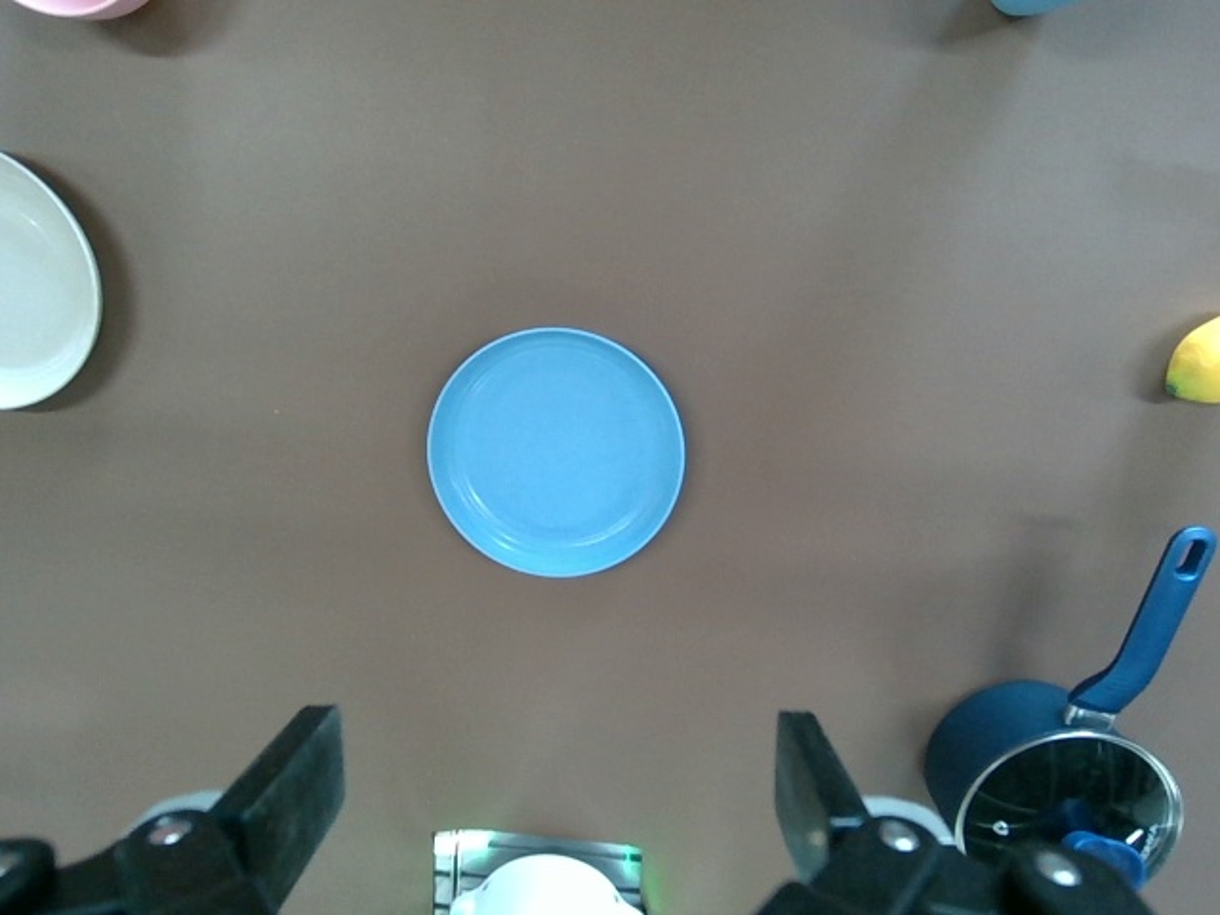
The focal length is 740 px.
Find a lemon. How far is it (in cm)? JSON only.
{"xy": [1192, 380], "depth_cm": 53.5}
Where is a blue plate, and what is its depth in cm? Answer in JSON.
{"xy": [557, 452], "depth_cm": 58.8}
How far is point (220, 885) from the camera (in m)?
0.092
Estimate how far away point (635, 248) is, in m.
0.553
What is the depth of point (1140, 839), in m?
0.578
